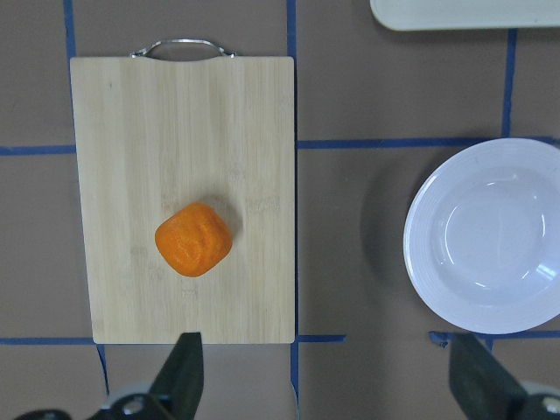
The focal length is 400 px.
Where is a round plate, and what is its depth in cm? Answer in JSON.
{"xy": [483, 225], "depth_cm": 43.3}
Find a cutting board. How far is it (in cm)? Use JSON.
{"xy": [173, 135], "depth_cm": 41.1}
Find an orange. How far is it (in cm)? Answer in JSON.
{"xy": [193, 240], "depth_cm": 38.0}
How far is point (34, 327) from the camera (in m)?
0.476
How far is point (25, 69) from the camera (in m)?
0.403
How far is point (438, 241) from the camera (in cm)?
42.5
